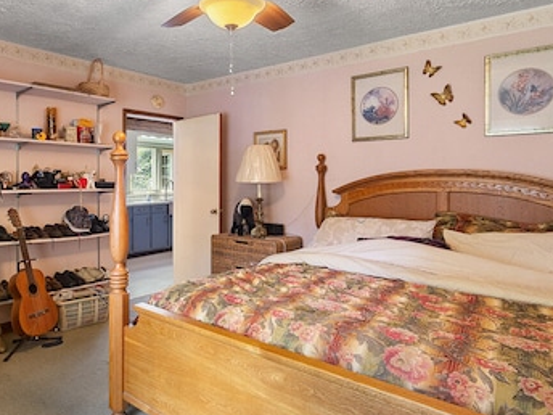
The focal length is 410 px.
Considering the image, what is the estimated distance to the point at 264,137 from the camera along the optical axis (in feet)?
14.2

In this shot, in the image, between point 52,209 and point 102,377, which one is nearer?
point 102,377

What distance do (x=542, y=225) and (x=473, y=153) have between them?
2.26ft

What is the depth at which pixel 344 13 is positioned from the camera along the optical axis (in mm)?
2981

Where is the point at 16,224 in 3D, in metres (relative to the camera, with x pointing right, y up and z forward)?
(-2.09, -0.14, 3.00)

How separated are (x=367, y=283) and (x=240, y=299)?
2.52ft

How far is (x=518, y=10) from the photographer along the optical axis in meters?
3.18

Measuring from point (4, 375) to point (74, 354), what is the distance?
49 centimetres

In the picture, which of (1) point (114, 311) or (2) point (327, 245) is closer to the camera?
(1) point (114, 311)

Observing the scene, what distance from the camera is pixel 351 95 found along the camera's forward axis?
3.85 m

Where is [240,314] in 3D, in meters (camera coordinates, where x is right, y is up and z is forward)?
(-0.17, -0.46, 1.82)

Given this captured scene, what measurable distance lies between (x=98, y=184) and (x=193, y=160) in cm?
123

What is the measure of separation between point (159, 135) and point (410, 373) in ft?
21.7

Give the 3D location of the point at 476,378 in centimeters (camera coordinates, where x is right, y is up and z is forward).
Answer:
(56, -50, 136)

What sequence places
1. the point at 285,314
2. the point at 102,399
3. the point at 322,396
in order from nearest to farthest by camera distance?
1. the point at 322,396
2. the point at 285,314
3. the point at 102,399

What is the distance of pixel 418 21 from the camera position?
3262 mm

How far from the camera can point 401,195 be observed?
3.62 meters

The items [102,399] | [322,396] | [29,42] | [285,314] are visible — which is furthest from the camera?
[29,42]

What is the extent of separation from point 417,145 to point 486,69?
697mm

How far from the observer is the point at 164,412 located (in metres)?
1.94

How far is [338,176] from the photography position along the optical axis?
155 inches

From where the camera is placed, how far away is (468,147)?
3.43m
